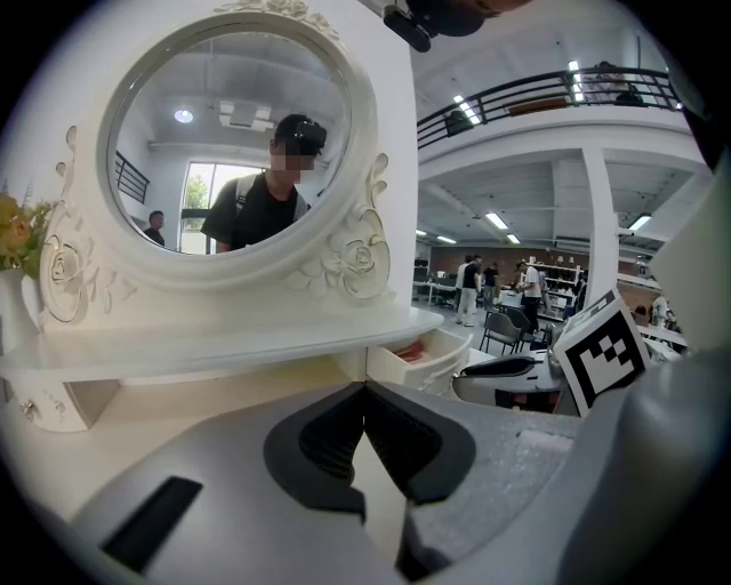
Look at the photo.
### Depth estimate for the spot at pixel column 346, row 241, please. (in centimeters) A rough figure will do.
~30 cm

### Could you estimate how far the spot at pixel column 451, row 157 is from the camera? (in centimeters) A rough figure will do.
~187 cm

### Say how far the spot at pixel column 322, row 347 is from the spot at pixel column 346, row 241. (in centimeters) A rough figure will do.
~20 cm

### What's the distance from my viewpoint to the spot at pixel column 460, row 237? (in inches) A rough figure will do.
~171 in

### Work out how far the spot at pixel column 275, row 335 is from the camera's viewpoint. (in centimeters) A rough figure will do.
~19 cm

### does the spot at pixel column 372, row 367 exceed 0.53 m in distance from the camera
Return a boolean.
False

